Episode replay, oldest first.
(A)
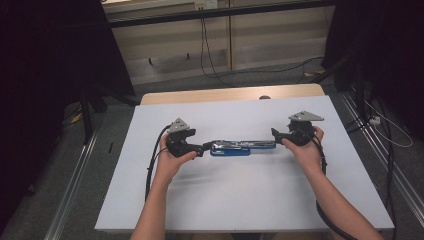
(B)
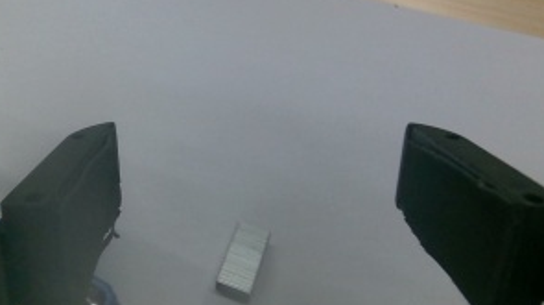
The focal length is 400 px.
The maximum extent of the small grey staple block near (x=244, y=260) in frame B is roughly 2.6 centimeters.
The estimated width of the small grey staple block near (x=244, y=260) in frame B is 1.2 centimeters.
